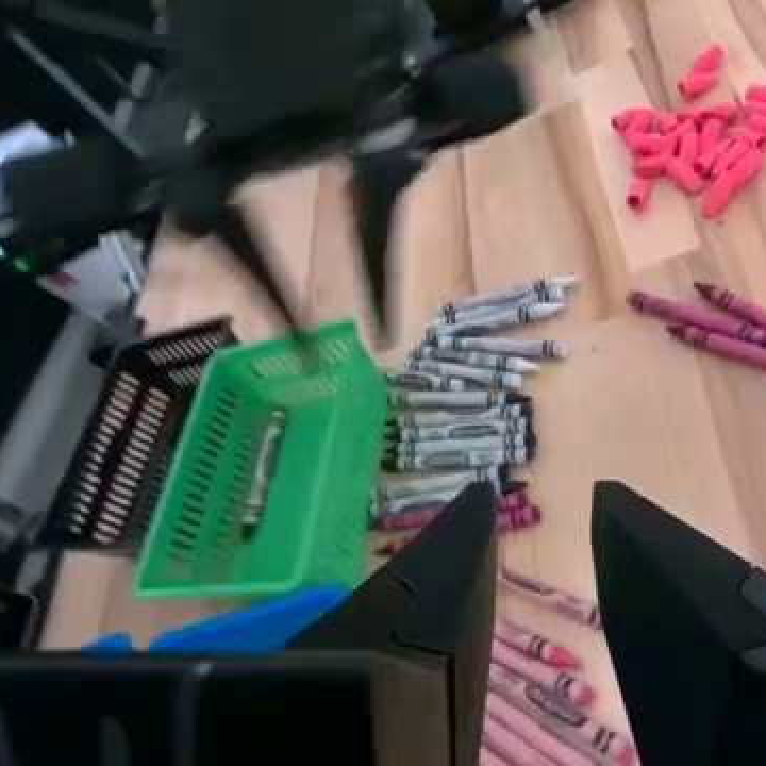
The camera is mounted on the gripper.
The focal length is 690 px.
Q1. Does the left half of the photo contain less or more of the maroon crayon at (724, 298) than the right half? Answer in JSON.
A1. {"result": "less"}

Q2. If a curtain were drawn across the photo starting from the right edge, would the green basket at (179, 550) be hidden before the centre is? Answer in JSON.
A2. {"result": "no"}

Q3. Would a sideways shift to the camera's left take the gripper toward or away from the maroon crayon? Answer in JSON.
A3. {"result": "away from"}

